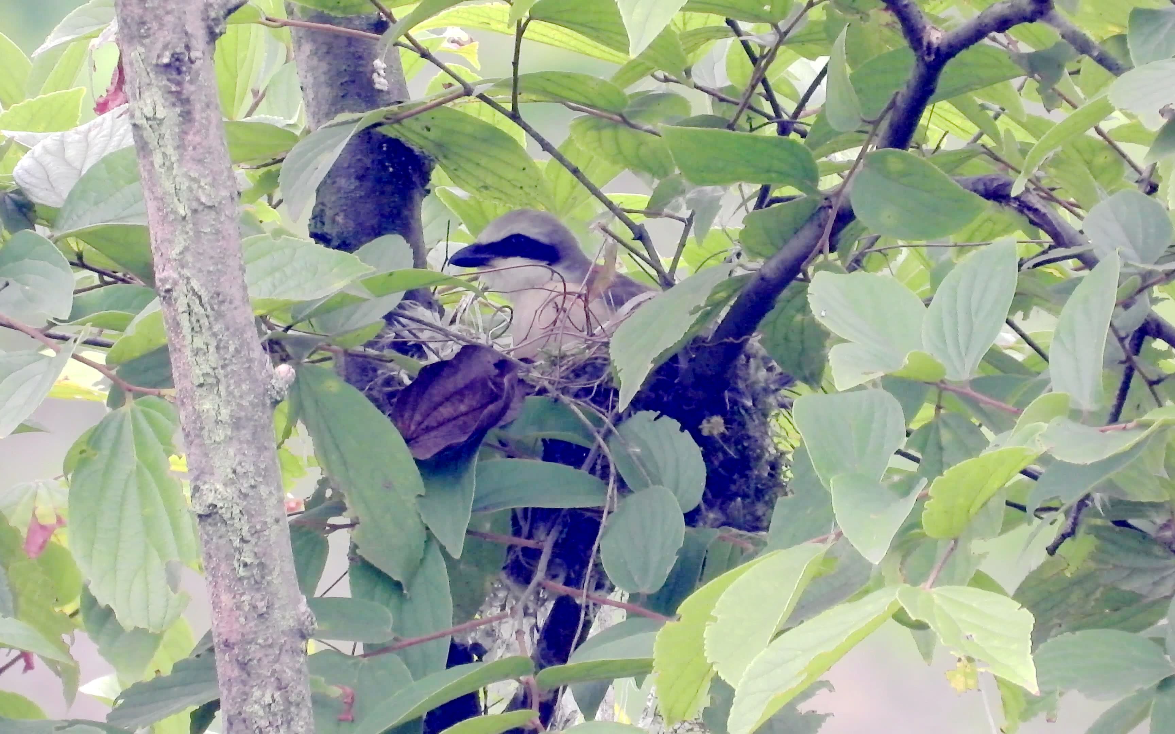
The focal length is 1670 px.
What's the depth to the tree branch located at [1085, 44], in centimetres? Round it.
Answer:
56 centimetres
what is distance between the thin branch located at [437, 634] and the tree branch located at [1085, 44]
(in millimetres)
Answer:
293 millimetres
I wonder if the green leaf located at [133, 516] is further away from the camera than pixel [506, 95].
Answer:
No
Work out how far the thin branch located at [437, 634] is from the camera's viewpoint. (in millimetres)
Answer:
553 millimetres
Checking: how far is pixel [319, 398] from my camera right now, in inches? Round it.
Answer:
23 inches
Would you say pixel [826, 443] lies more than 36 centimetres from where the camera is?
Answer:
Yes
